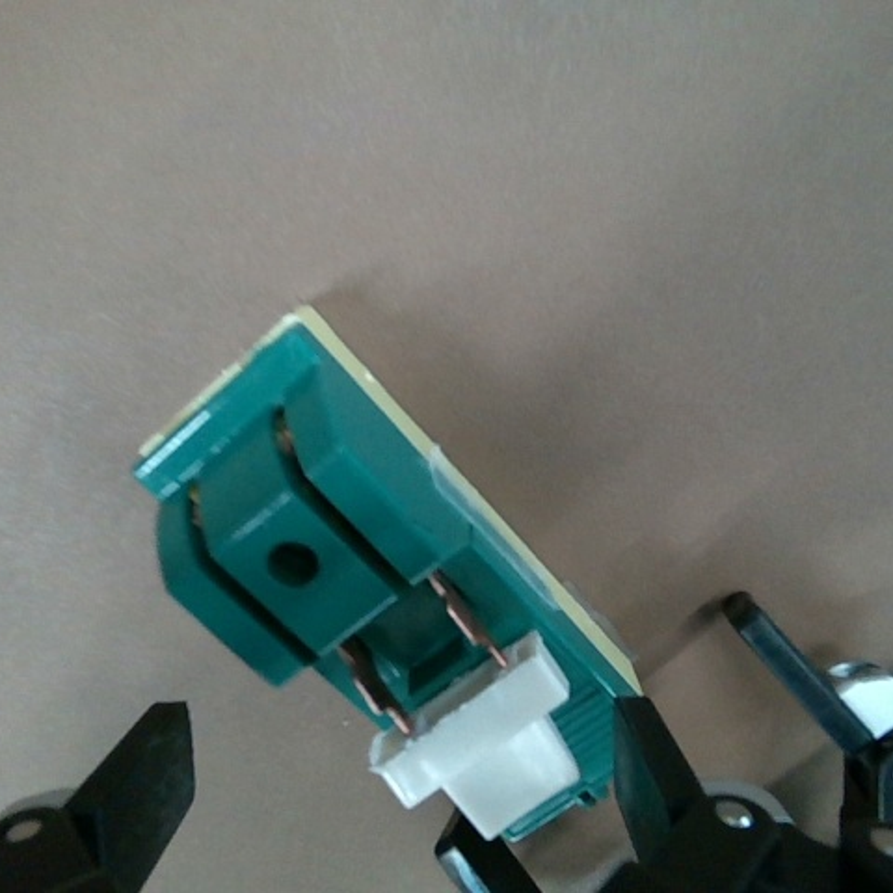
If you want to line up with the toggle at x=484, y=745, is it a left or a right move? right
